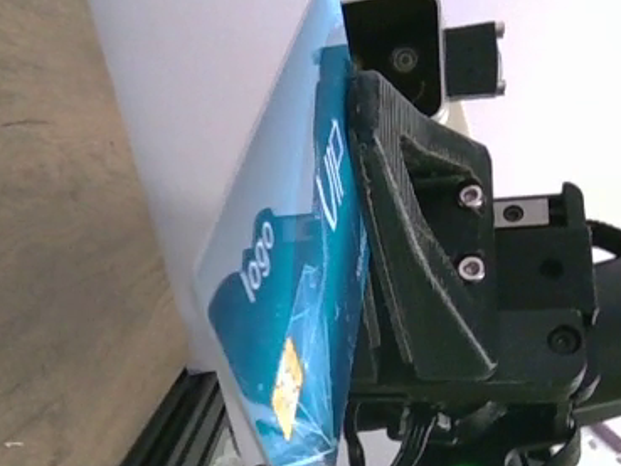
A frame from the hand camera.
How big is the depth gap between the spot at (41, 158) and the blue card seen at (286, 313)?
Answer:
around 380 mm
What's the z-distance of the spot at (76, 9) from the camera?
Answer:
around 610 mm
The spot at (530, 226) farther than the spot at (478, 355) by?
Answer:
around 42 mm
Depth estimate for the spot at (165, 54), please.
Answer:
around 693 mm
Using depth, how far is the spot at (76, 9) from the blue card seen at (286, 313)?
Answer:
around 601 mm
